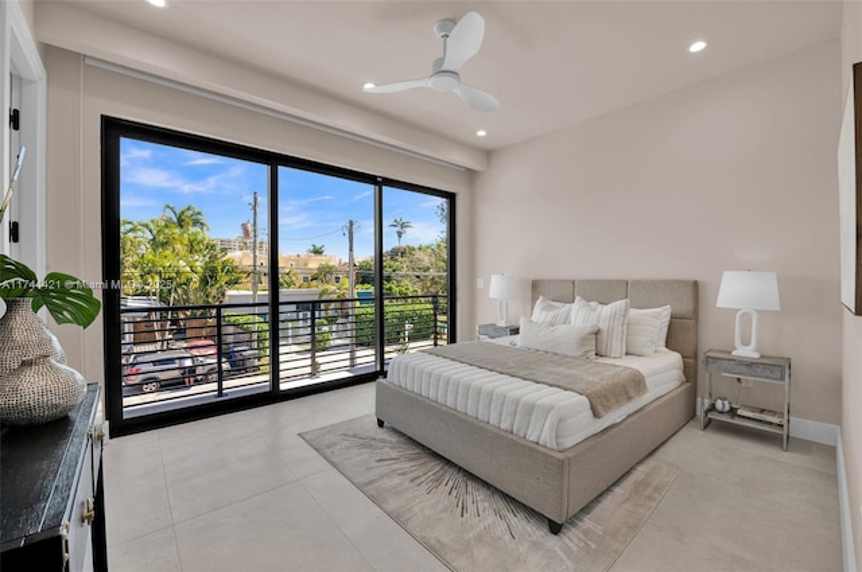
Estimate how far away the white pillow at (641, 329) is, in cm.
326.8
